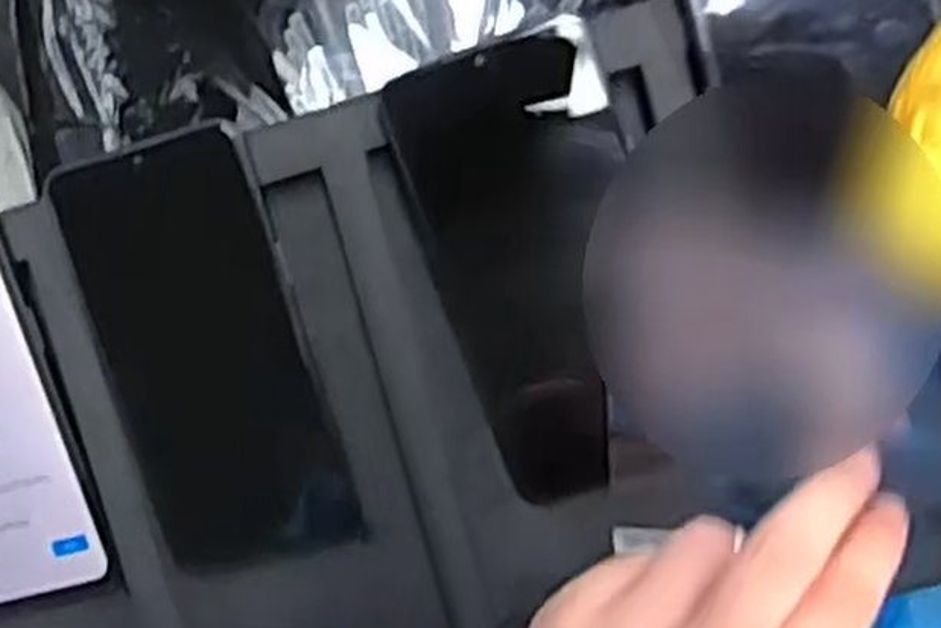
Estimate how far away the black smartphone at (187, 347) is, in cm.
45.2
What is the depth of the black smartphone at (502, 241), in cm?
42.9
